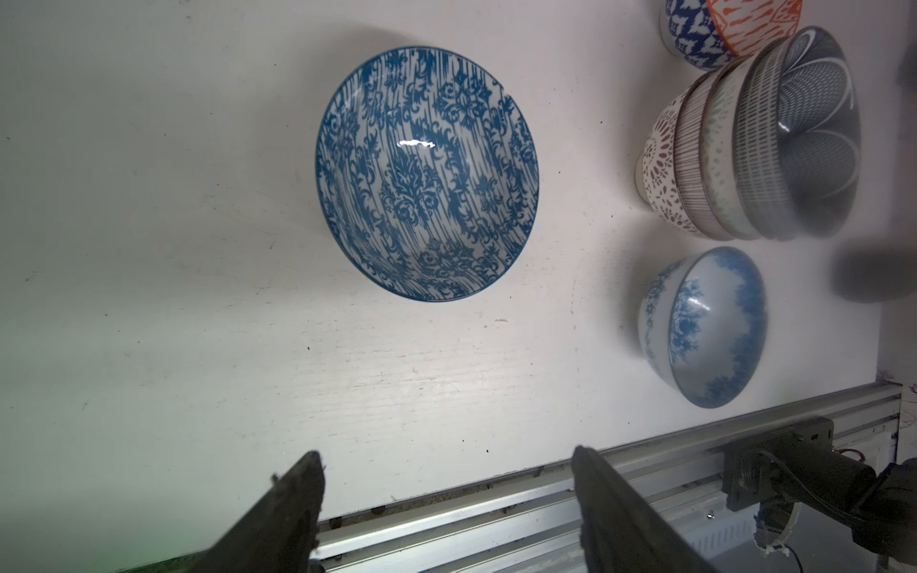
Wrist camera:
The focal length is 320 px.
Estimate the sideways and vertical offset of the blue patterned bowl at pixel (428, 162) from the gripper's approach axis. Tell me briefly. It's 0.016 meters to the left and 0.060 meters up.
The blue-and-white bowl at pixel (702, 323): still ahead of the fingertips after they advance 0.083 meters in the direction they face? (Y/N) Y
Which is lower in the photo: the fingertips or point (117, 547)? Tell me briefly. Point (117, 547) is lower in the photo.
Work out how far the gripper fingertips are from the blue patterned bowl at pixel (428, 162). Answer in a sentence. The blue patterned bowl at pixel (428, 162) sits 0.166 meters from the gripper's fingertips.
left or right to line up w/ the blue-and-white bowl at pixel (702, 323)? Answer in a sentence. With respect to the fingers, the blue-and-white bowl at pixel (702, 323) is located on the right.
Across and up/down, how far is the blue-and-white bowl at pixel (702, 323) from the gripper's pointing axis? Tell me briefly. It's 0.231 meters to the right and 0.078 meters down.
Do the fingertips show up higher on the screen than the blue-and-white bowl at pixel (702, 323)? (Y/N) N.
